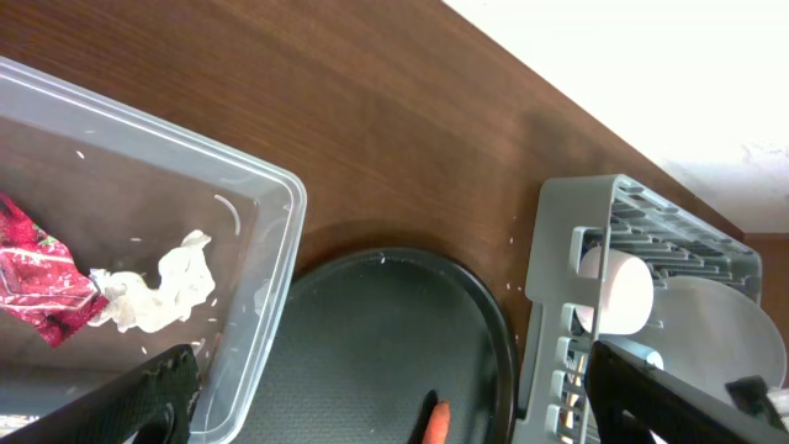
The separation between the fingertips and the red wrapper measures twenty-nine centimetres.
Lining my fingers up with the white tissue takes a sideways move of eighteen centimetres left.
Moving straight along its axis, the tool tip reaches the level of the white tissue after sixteen centimetres.
